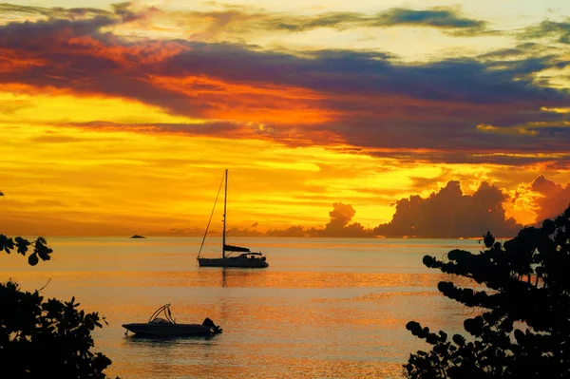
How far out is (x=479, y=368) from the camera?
61.1 ft

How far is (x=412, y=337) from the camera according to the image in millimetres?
75500

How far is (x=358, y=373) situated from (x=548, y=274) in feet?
142

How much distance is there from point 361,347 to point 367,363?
350 inches

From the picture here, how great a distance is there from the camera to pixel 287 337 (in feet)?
253

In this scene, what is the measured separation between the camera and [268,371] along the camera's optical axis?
5944cm

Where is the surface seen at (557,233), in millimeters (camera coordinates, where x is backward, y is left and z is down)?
(-17562, -6454, 1036)

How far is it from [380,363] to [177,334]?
23638mm

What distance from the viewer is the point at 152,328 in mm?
76375

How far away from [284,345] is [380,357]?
10760 mm

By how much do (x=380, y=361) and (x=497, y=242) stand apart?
47858 mm

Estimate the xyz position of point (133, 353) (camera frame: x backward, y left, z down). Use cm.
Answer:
(-6769, 1385, 1502)

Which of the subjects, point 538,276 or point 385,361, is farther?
point 385,361

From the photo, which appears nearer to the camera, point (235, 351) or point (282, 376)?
point (282, 376)

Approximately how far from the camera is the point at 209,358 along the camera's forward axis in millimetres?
65438

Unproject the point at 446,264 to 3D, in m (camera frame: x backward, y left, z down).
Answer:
(-17.52, -3.83, 1.77)

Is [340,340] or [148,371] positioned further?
[340,340]

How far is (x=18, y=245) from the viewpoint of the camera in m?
12.0

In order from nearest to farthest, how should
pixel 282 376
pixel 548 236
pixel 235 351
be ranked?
1. pixel 548 236
2. pixel 282 376
3. pixel 235 351

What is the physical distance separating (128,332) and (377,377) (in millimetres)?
32163

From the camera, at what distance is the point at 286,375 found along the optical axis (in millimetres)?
57938

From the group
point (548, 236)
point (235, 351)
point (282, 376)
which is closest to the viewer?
point (548, 236)

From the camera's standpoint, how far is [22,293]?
1285 cm
